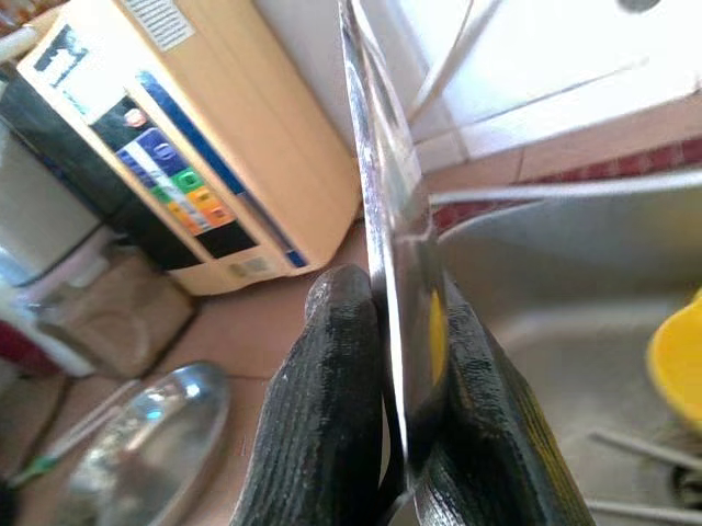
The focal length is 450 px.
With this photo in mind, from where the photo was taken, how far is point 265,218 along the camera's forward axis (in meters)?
0.376

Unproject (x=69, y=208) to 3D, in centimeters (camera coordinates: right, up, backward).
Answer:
(-29.0, 5.1, -45.8)

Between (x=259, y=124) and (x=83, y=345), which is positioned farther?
(x=83, y=345)

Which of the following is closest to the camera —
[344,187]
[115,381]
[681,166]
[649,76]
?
[681,166]

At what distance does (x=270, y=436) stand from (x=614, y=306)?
0.398m

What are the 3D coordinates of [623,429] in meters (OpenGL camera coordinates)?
(0.210, -0.130, -0.331)

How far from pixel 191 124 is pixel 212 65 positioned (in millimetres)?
51

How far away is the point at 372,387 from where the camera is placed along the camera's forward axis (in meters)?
0.062

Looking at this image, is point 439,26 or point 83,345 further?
point 83,345

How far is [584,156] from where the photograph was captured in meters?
0.351

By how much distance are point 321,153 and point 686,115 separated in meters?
0.293

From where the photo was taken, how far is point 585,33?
334 mm

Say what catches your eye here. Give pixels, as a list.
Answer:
- thin shiny metal utensil [384, 219]

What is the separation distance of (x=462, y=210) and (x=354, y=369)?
0.349m

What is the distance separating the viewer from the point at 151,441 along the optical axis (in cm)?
38.0

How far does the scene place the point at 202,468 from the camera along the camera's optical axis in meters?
0.289

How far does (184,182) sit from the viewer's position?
377 millimetres

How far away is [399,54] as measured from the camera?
398 millimetres
